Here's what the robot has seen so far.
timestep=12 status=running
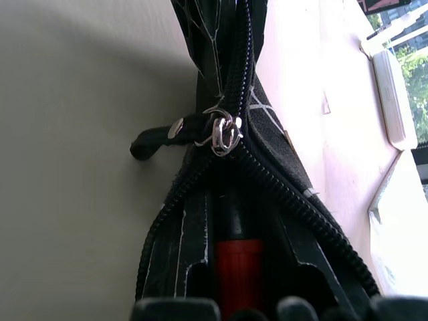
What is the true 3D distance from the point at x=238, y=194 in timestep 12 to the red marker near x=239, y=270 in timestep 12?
I'd say 2.0 cm.
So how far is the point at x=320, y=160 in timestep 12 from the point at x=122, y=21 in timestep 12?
I'd say 22.3 cm.
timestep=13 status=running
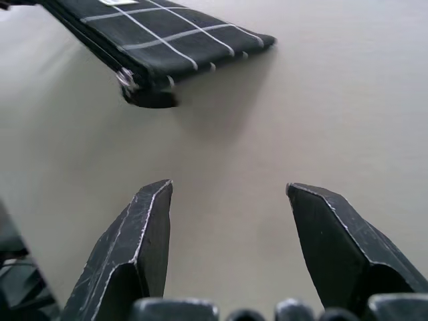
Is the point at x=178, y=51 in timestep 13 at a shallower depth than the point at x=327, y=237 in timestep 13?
No.
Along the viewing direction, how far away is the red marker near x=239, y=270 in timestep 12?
Estimated at 6.5 cm.
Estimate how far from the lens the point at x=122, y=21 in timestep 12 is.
About 14.8 cm from the camera.
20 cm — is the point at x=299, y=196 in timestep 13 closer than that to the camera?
Yes.
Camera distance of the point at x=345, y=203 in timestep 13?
Roughly 7.1 cm from the viewpoint.
